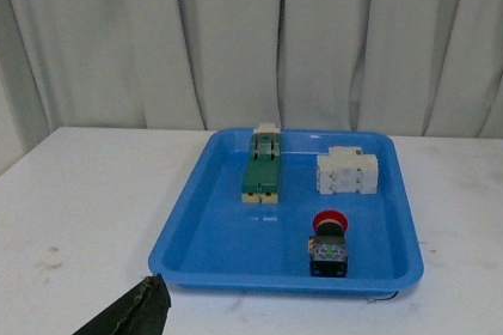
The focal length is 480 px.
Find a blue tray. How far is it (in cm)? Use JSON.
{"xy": [220, 242], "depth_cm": 52.7}
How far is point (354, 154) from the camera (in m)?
0.626
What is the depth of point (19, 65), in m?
0.681
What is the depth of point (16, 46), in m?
0.670
